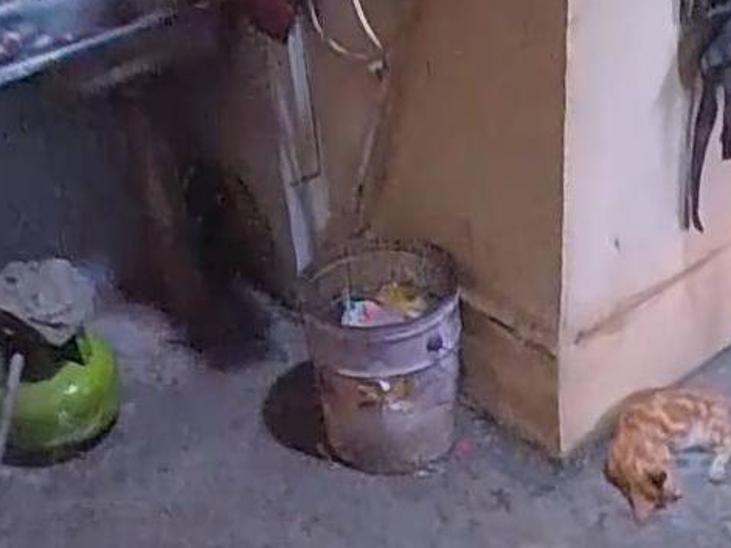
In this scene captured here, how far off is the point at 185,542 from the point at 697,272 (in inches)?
43.36

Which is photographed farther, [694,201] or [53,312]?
[694,201]

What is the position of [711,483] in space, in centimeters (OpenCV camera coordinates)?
(61.0, 36.9, 167.5)

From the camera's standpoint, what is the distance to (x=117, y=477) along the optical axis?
70.09 inches

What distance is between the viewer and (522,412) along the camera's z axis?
5.834ft

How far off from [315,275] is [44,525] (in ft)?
2.133

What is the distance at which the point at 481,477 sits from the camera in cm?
173.2

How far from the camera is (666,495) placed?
161.4 cm

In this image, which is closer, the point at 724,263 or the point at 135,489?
the point at 135,489

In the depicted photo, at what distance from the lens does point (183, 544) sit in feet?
5.549

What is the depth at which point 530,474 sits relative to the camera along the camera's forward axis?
173.6 centimetres

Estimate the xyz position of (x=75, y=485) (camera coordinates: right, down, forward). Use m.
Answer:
(-0.520, 0.378, 1.750)

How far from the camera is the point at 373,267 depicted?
182.3cm

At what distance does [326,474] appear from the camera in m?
1.773

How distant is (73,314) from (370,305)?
1.710 feet

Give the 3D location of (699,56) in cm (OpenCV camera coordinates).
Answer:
(58.7, -38.2, 166.5)

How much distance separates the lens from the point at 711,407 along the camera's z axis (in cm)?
178.6

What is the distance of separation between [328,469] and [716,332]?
0.923m

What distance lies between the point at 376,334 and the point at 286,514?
0.386 m

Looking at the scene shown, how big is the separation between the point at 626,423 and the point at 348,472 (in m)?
0.515
